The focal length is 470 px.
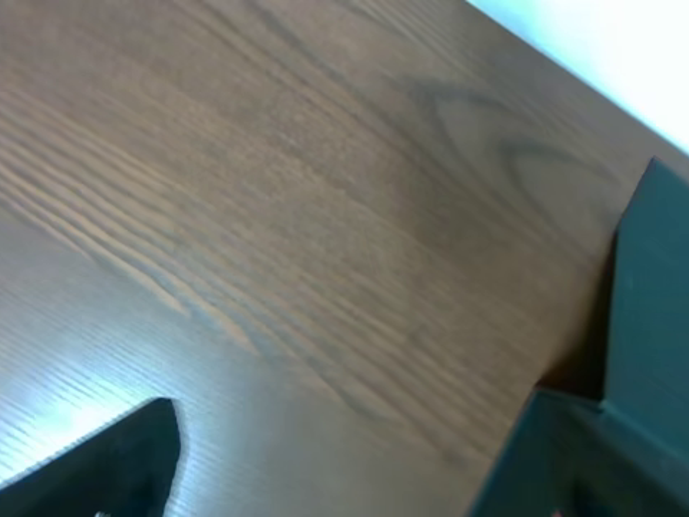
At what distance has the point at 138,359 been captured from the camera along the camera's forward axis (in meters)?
0.338

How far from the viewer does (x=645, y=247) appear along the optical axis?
0.401 metres

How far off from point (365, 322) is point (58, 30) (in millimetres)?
321

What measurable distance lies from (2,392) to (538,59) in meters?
0.501

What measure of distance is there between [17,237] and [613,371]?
16.88 inches

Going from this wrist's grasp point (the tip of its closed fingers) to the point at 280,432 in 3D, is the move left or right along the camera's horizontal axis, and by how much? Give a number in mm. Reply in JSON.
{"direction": "left", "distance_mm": 50}

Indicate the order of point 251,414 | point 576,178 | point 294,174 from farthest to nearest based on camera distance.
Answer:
point 576,178
point 294,174
point 251,414

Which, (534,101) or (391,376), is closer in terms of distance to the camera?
(391,376)

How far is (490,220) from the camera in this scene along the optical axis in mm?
389

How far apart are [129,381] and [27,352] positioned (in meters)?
0.071

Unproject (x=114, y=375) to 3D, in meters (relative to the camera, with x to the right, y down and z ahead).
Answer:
(-0.163, 0.083, 0.335)

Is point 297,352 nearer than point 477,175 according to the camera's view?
Yes

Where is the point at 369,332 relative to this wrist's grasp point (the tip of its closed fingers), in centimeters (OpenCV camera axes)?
(1.7, 2.4, 26.9)

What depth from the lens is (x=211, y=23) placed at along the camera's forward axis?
0.374 metres

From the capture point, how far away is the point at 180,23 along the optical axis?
1.215ft

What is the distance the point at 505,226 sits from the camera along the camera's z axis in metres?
0.391

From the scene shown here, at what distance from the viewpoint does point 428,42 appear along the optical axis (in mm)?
400

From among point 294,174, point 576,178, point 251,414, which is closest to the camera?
point 251,414

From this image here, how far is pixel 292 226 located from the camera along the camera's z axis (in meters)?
0.365

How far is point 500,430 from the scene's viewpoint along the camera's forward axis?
370 mm

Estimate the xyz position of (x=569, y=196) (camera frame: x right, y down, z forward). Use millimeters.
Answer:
(198, -55, 403)

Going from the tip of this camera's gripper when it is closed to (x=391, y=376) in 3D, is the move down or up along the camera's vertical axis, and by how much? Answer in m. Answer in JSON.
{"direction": "down", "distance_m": 0.058}

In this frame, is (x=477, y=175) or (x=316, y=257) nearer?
(x=316, y=257)

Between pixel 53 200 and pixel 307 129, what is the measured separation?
0.194 meters

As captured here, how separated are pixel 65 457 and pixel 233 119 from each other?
1.092ft

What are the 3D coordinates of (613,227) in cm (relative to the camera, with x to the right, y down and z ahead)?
(24.0, -2.8, 40.5)

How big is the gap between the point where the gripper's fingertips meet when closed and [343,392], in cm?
27.0
